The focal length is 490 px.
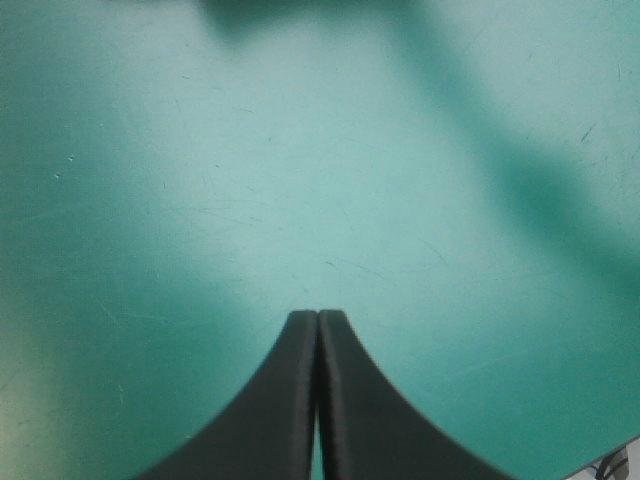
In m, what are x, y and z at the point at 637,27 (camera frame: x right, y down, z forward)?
(0.279, -0.163, 0.433)

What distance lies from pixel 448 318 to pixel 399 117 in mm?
151

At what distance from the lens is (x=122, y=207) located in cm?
31.7

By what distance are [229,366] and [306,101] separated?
0.621ft

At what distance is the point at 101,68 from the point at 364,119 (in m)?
0.182

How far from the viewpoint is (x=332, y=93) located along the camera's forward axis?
0.361 metres

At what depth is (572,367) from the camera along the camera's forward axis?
369mm

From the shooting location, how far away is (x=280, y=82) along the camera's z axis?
354mm

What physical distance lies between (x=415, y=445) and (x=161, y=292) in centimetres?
27.3

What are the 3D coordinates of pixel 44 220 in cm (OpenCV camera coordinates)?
(-16.6, 0.3, 30.6)

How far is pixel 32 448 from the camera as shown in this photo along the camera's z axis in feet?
0.939

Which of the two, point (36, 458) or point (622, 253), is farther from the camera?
point (622, 253)

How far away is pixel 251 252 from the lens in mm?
331

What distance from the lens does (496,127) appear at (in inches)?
15.25

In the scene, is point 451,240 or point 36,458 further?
point 451,240

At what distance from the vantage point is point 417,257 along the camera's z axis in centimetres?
35.6

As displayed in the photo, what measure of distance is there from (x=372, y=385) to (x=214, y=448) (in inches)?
1.14

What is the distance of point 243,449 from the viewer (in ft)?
0.211

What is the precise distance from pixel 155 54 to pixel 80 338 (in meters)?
0.190

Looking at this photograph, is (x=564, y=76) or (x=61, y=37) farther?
(x=564, y=76)

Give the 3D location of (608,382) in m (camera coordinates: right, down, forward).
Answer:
(0.219, 0.125, 0.374)
